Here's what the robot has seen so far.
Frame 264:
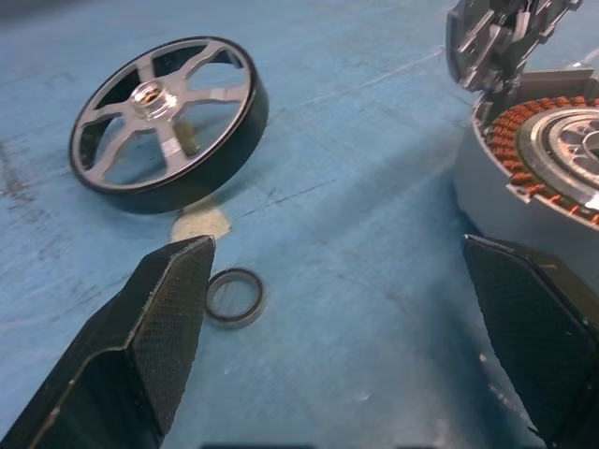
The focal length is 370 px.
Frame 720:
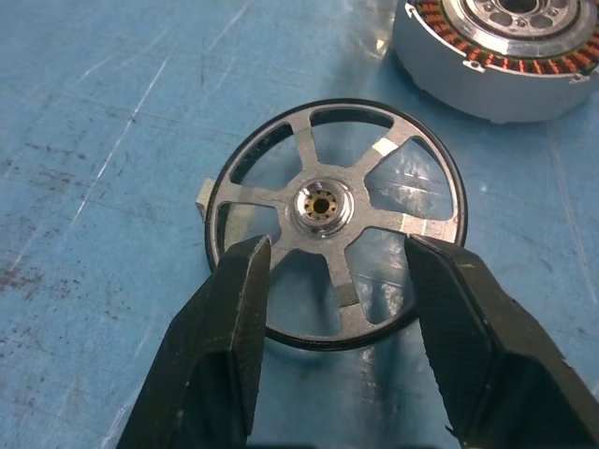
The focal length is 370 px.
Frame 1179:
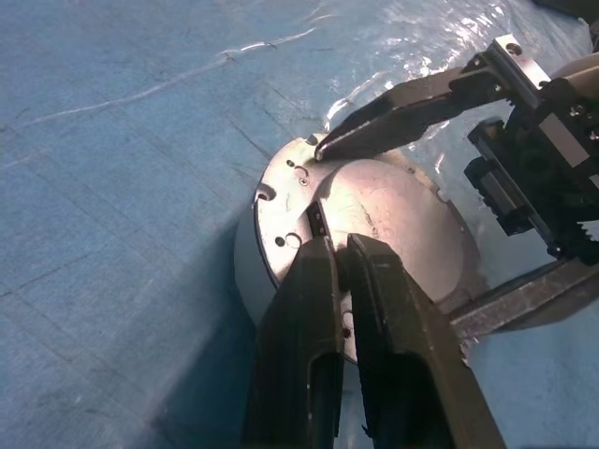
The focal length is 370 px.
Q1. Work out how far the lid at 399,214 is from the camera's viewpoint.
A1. 5.0 inches

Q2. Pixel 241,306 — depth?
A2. 5.1 inches

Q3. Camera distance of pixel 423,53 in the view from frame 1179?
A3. 12.6 inches

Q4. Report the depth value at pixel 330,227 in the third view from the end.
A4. 5.4 inches

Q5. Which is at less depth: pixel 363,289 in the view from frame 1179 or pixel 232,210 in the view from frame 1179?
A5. pixel 363,289 in the view from frame 1179

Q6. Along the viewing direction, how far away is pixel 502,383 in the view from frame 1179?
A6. 6.3 inches

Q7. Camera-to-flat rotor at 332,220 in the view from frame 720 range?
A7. 4.6 inches

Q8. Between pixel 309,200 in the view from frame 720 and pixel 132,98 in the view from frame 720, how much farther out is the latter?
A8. 2.0 inches

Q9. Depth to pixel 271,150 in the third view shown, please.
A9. 7.1 inches

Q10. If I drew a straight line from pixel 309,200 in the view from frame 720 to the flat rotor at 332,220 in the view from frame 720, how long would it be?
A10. 0.4 inches

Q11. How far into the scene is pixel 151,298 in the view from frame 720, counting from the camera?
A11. 5.4 inches

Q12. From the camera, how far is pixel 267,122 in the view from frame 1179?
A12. 7.4 inches

